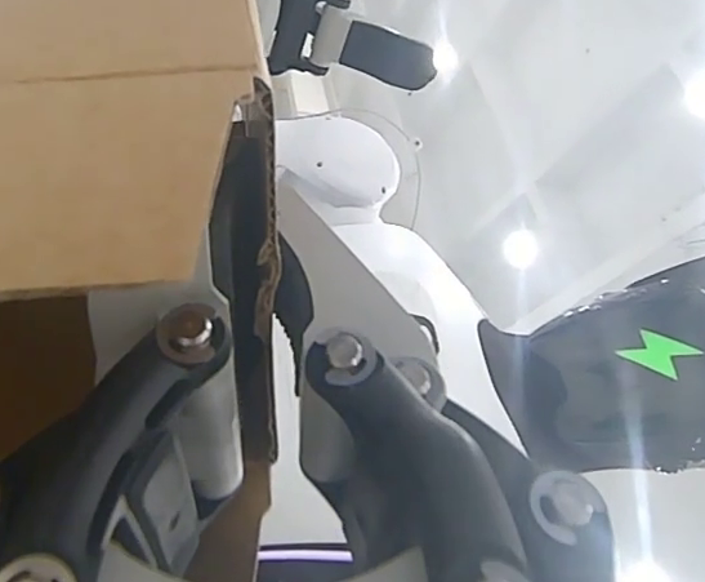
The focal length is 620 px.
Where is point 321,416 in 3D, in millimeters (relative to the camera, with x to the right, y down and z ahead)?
(-5, 17, 91)

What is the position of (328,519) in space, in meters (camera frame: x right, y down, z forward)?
(-0.017, 0.146, 0.425)

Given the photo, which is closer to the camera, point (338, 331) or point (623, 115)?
point (338, 331)

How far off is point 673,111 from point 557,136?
799 millimetres

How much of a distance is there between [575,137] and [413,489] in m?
5.20

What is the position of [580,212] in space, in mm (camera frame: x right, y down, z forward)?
(1769, -619, 5008)

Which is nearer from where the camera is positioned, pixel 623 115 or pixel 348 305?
pixel 348 305

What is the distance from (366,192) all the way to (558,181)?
485.5cm

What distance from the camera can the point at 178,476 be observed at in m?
0.09

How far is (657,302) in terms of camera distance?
0.56 m

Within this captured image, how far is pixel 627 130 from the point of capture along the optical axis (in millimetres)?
4745

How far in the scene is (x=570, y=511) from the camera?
0.260 ft

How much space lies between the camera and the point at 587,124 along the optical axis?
15.682 feet

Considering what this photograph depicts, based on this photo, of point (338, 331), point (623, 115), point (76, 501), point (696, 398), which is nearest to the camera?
point (76, 501)

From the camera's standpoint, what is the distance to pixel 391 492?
81 millimetres

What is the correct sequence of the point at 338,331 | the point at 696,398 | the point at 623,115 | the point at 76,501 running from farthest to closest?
the point at 623,115, the point at 696,398, the point at 338,331, the point at 76,501

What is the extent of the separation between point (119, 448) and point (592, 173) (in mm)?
5312

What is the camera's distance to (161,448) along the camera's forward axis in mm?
86

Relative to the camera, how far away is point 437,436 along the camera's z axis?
8.2 cm

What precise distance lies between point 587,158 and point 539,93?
0.63 meters

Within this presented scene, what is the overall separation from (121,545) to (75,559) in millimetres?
11

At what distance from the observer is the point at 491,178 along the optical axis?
526.2cm
